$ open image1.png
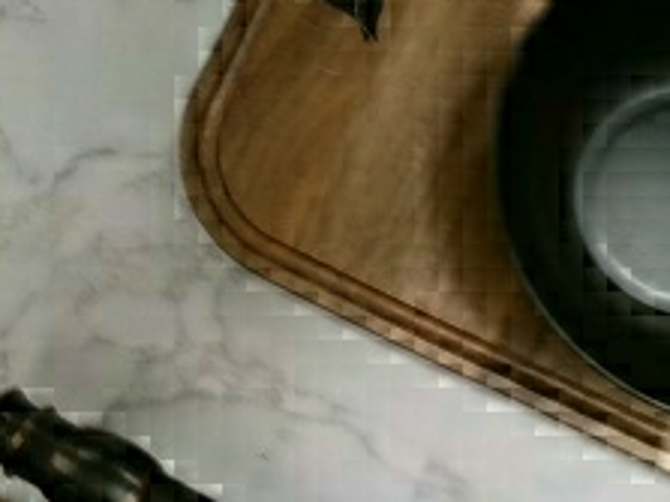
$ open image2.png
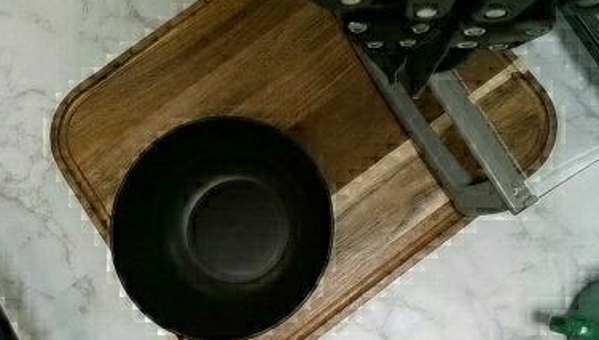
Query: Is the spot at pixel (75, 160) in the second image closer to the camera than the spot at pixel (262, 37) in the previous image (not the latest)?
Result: No
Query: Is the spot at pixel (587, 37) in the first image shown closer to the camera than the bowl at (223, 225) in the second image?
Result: Yes
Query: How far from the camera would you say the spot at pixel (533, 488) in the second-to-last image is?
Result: 36.3 cm
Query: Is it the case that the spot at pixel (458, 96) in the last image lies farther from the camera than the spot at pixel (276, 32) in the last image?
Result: No
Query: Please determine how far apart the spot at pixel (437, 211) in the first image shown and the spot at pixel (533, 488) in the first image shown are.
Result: 11.5 cm
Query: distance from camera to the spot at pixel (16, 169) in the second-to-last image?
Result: 39.8 cm
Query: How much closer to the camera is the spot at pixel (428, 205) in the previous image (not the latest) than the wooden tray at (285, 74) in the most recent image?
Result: 9.1 cm
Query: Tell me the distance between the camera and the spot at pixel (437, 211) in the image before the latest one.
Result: 36.4 cm
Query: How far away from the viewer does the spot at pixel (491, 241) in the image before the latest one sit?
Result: 36.1 cm
